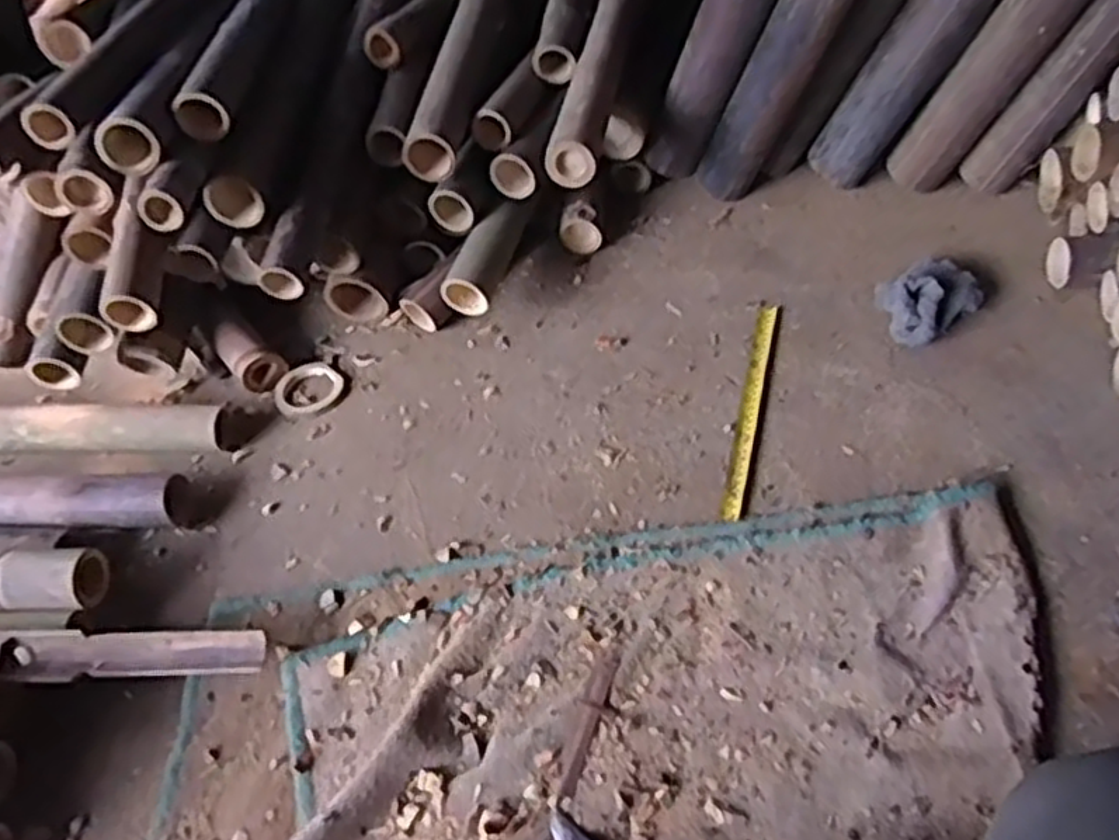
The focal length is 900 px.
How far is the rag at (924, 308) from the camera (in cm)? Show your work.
Edge pixels: (889, 333), (980, 279)
Physical size ≈ 11.7 cm
Size in pixels = sqrt((980 - 889)^2 + (333 - 279)^2) = 106 px
Depth = focal length * physical size / size in pixels = 900 * 11.7 / 106 = 99.3 cm
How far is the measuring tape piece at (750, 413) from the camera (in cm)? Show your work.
Edge pixels: (769, 305), (731, 521)
Physical size ≈ 23.6 cm
Size in pixels = sqrt((769 - 731)^2 + (521 - 305)^2) = 219 px
Depth = focal length * physical size / size in pixels = 900 * 23.6 / 219 = 97.0 cm
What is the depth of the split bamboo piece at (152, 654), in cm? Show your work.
Edge pixels: (14, 657), (267, 654)
Physical size ≈ 22.1 cm
Size in pixels = sqrt((267 - 14)^2 + (657 - 654)^2) = 253 px
Depth = focal length * physical size / size in pixels = 900 * 22.1 / 253 = 78.6 cm
